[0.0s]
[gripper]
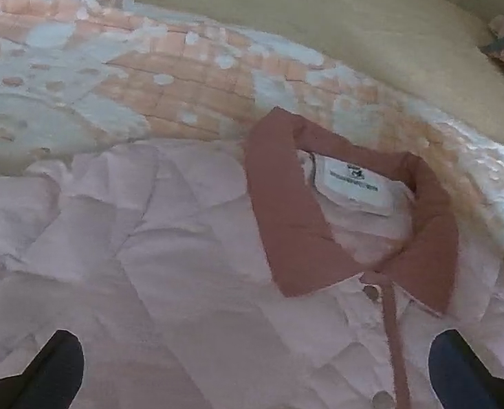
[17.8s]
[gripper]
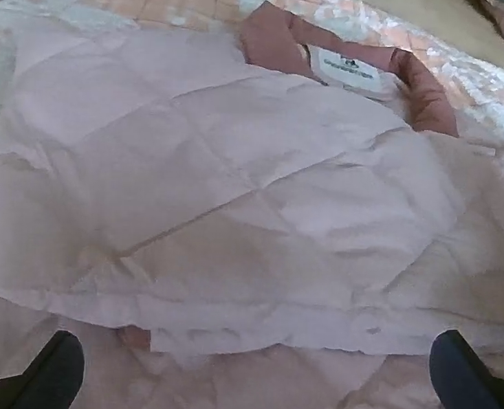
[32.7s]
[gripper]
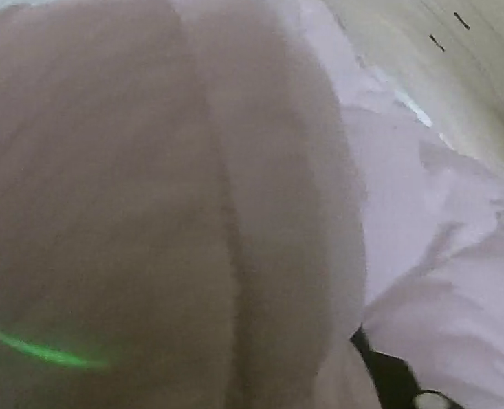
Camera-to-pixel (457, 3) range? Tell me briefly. The scene depth at pixel (457, 3) is 2.005 metres.
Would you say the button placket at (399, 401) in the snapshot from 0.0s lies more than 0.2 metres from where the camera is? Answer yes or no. yes
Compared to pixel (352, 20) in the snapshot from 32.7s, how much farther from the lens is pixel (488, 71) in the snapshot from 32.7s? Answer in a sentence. The extra depth of pixel (488, 71) in the snapshot from 32.7s over pixel (352, 20) in the snapshot from 32.7s is 1.493 metres.
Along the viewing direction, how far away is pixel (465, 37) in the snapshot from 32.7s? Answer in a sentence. As far as I can tell, pixel (465, 37) in the snapshot from 32.7s is 2.105 metres from the camera.
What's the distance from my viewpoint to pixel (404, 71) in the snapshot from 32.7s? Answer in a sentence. The z-distance from the camera to pixel (404, 71) in the snapshot from 32.7s is 0.709 metres.
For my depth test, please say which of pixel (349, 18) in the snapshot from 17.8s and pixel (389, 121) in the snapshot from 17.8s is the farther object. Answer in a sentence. Of pixel (349, 18) in the snapshot from 17.8s and pixel (389, 121) in the snapshot from 17.8s, the one sitting further away is pixel (349, 18) in the snapshot from 17.8s.
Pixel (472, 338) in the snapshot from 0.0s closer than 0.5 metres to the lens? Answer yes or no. yes
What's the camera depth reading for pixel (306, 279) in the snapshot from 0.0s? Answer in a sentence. Along the camera's viewing axis, pixel (306, 279) in the snapshot from 0.0s is 0.324 metres out.
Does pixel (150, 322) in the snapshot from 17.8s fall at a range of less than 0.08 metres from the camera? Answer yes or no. no
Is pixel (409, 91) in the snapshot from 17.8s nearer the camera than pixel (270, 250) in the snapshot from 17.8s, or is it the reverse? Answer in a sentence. In the comparison between pixel (409, 91) in the snapshot from 17.8s and pixel (270, 250) in the snapshot from 17.8s, the closer to the camera is pixel (270, 250) in the snapshot from 17.8s.
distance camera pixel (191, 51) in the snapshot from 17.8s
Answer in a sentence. Pixel (191, 51) in the snapshot from 17.8s appears at a camera distance of 0.259 metres.
